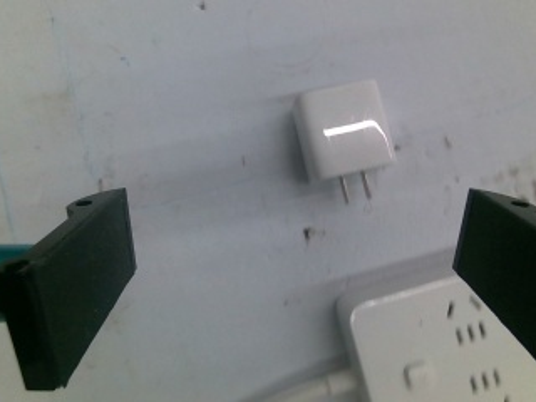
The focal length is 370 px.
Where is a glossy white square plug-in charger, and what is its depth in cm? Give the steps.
Location: (339, 114)
Edges: (304, 152), (387, 132)
Span in the image = √((387 - 304)² + (152 - 132)²) = 85 px
Actual span ≈ 4.5 cm
Distance from the camera = focal length × actual span / span in the image = 370 × 4.5 / 85 = 19.6 cm
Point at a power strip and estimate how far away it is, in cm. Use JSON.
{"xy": [434, 350], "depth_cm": 18.6}
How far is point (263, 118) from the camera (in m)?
0.22
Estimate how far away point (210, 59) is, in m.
0.23
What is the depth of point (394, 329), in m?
0.19
